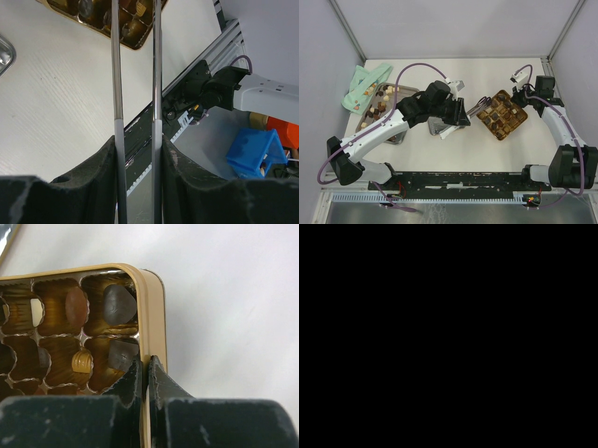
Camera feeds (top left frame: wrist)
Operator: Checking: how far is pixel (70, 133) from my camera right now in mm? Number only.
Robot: 352
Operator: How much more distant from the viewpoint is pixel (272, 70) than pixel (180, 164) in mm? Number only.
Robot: 594
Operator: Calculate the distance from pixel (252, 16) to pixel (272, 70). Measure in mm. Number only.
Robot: 193
